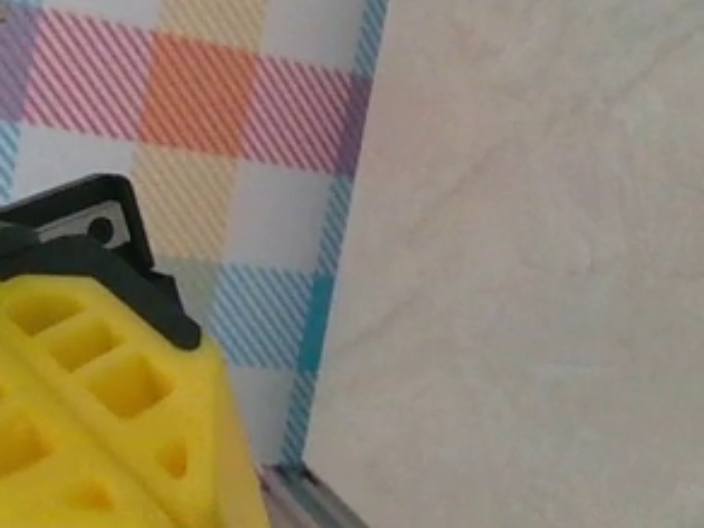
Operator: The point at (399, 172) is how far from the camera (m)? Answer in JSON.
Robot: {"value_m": 0.691}
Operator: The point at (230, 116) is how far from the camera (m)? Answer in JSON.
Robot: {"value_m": 0.764}
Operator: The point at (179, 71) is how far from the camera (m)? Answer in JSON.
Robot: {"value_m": 0.738}
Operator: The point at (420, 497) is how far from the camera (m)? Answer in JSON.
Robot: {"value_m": 0.621}
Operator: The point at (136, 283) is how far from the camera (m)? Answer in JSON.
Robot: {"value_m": 0.154}
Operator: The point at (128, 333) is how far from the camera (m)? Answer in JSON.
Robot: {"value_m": 0.142}
